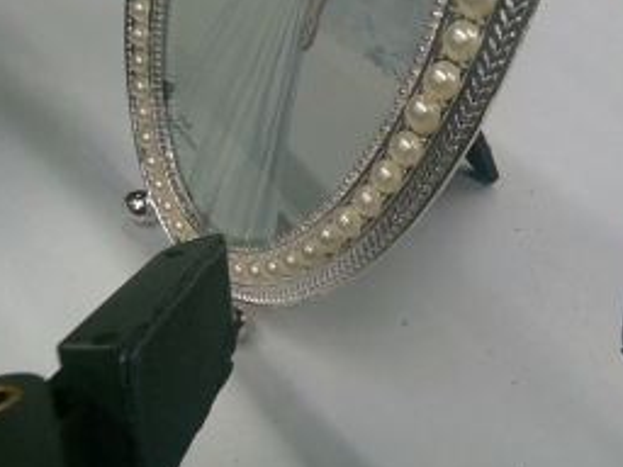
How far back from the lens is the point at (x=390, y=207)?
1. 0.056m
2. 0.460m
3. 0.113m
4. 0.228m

3

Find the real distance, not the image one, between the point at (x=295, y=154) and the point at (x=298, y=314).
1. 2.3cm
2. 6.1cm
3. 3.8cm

2

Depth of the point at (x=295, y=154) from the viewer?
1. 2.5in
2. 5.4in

2

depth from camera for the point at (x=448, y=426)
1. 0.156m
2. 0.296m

1

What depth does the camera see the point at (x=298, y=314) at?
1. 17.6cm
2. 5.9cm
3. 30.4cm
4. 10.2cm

1

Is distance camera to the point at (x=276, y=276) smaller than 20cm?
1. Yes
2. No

1

